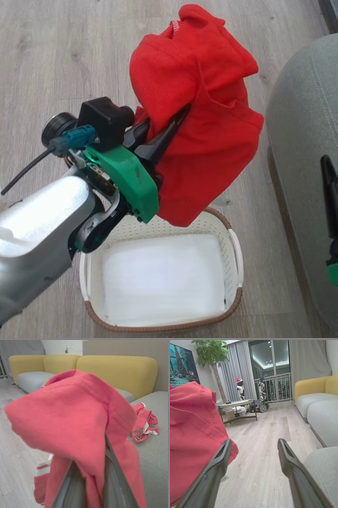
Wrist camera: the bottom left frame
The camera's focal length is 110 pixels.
How far into the scene is the jersey at pixel column 144, row 422, counting from the camera?
=> 1.5 feet.
Next, the distance between the jersey at pixel column 144, row 422 and the surface at column 26, row 377.
=> 7.2 feet.
Check which of the surface at column 32, row 350 and the surface at column 30, row 472 is farther from the camera.
=> The surface at column 32, row 350.
Roughly how far is the surface at column 13, row 462 from the surface at column 30, row 472 in the actual scene?
=> 0.6 feet.
